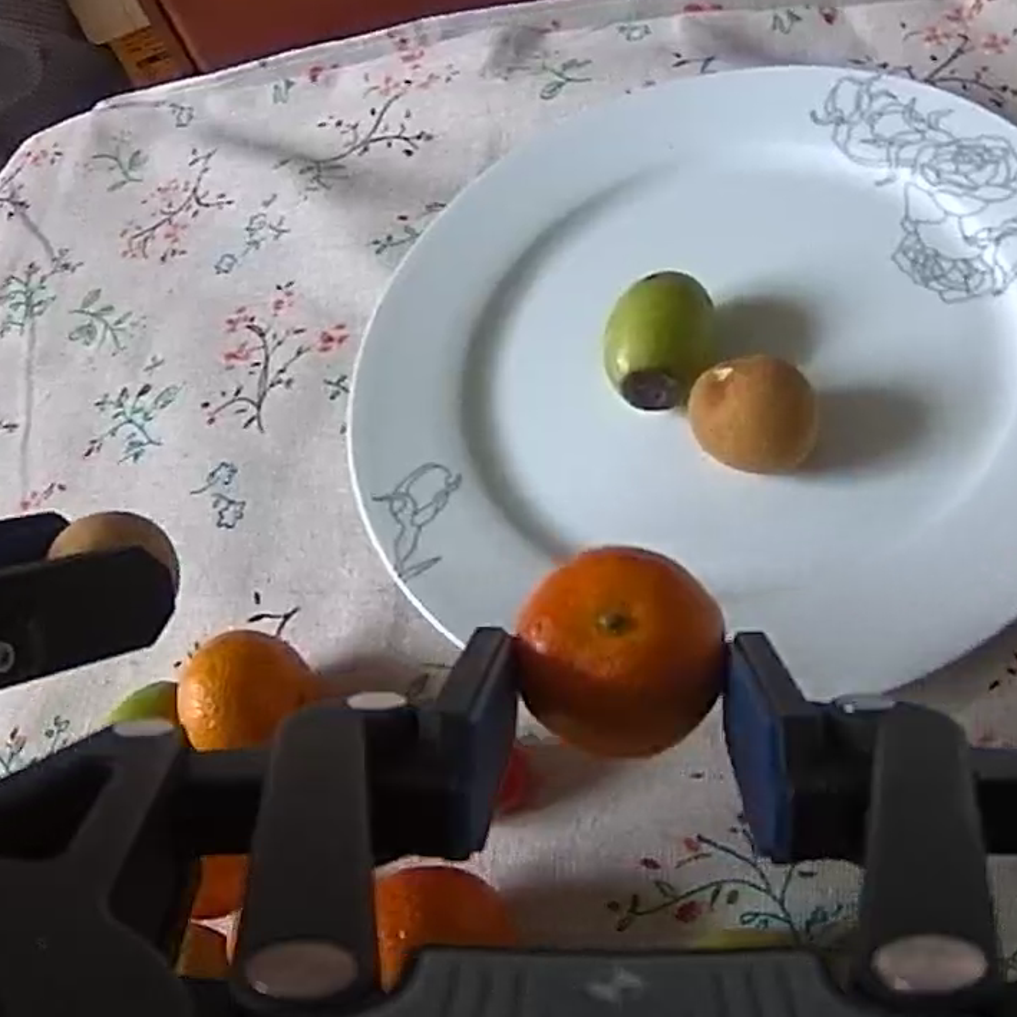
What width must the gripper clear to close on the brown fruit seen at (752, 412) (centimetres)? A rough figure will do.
3 cm.
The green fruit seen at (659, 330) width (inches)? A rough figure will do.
1 in.
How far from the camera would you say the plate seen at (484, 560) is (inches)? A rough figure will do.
10 in.
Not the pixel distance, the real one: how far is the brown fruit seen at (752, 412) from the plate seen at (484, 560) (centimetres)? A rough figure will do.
7 cm.
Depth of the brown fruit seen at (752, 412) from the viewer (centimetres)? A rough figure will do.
24 cm.
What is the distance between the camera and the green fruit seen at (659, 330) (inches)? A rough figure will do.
10 in.
